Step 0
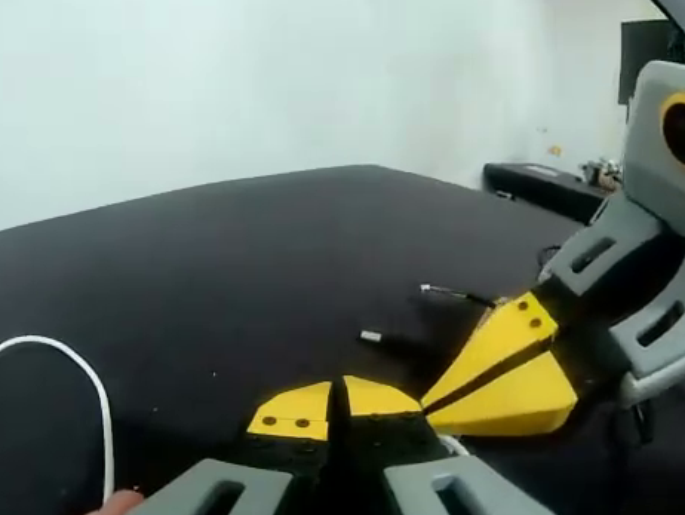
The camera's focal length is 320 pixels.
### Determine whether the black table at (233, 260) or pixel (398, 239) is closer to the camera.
the black table at (233, 260)

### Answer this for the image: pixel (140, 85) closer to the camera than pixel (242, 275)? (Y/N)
N

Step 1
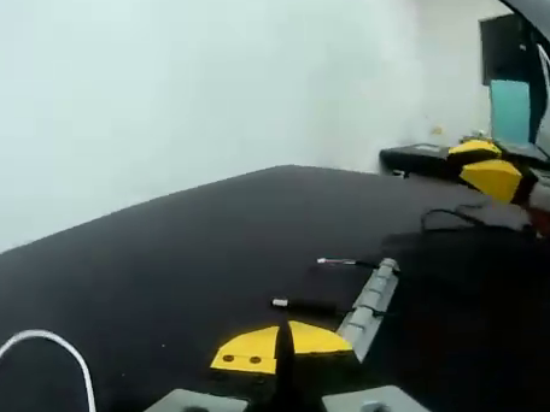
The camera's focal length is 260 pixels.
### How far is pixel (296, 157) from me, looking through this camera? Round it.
roughly 71 centimeters

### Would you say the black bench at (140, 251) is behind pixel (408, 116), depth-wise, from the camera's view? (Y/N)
N

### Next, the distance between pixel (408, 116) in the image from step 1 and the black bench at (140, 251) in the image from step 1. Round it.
roughly 157 centimeters

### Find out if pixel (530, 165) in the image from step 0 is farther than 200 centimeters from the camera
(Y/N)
N

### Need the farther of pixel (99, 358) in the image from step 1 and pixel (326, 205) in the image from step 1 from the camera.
pixel (326, 205) in the image from step 1

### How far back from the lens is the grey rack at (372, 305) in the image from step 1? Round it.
roughly 13 centimeters

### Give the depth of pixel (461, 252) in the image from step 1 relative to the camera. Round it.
roughly 19 centimeters

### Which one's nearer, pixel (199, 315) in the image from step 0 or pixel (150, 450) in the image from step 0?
pixel (150, 450) in the image from step 0

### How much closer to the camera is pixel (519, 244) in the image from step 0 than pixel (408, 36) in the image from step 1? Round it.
92 centimeters

